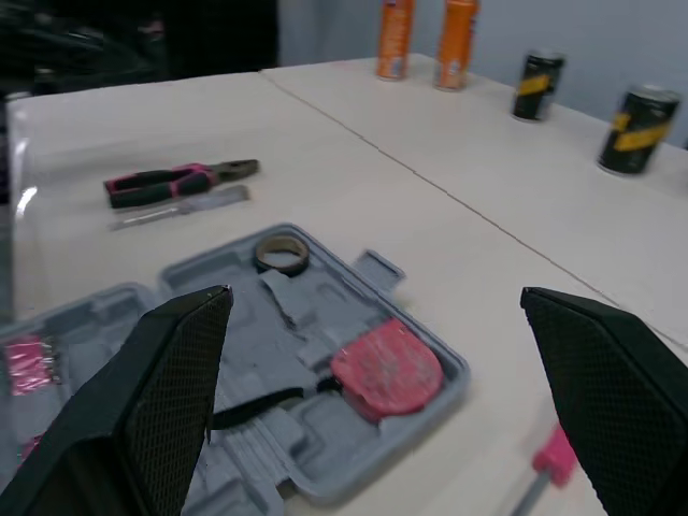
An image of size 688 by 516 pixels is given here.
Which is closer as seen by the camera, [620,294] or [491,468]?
[491,468]

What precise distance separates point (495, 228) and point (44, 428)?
1.166 feet

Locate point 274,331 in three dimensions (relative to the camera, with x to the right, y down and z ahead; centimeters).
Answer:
(-4.8, 4.7, 27.1)

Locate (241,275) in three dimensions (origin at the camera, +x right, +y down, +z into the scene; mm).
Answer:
(-81, 12, 313)

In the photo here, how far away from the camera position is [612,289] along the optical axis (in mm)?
325

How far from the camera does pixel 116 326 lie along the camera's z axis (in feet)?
0.885

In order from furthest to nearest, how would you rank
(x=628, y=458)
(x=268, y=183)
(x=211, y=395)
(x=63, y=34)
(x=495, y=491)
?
(x=268, y=183) > (x=63, y=34) > (x=495, y=491) > (x=211, y=395) > (x=628, y=458)

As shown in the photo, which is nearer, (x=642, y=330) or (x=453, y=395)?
(x=642, y=330)

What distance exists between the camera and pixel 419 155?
0.506 meters

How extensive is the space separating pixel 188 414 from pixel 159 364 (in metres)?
0.014

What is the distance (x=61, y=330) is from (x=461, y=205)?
34.5 centimetres

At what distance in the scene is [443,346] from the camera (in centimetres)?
25.6

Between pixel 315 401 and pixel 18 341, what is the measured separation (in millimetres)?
180

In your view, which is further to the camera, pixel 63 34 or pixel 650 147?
pixel 650 147

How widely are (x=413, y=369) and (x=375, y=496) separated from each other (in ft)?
0.227

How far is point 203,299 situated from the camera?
0.088 m

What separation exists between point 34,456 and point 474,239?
0.354m

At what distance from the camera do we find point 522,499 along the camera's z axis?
0.198 m

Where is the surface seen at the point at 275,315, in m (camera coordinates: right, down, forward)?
(-0.050, 0.038, 0.282)

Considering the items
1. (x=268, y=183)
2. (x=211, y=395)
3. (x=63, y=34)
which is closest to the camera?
(x=211, y=395)

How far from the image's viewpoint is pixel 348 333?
265 millimetres

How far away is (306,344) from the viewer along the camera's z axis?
0.260 m

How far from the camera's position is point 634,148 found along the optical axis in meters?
0.473
